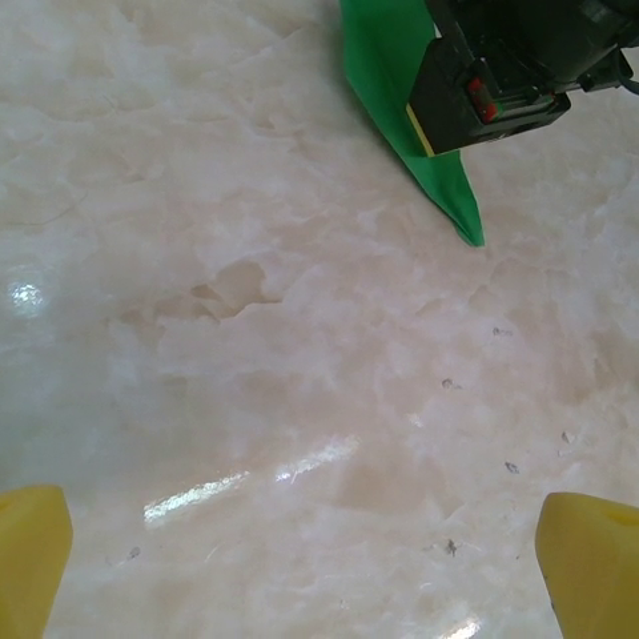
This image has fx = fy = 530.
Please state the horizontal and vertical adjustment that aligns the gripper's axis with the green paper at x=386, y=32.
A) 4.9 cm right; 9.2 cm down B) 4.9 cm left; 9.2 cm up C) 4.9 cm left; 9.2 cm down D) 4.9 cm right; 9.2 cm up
D
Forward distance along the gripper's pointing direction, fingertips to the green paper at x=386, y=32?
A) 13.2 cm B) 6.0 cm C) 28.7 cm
C
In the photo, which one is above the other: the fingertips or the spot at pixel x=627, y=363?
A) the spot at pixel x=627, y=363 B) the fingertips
A
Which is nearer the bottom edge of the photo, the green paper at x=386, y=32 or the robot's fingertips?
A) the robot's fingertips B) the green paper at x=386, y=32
A
